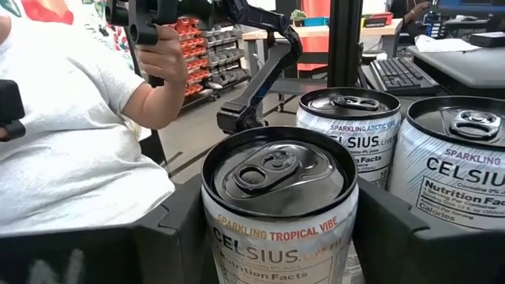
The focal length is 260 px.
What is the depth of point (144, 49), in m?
0.404
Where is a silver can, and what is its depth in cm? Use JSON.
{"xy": [351, 113], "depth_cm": 12.7}
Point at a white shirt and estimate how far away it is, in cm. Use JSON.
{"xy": [81, 181], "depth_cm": 46.5}
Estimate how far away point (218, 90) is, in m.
3.628
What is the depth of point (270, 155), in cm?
9.8
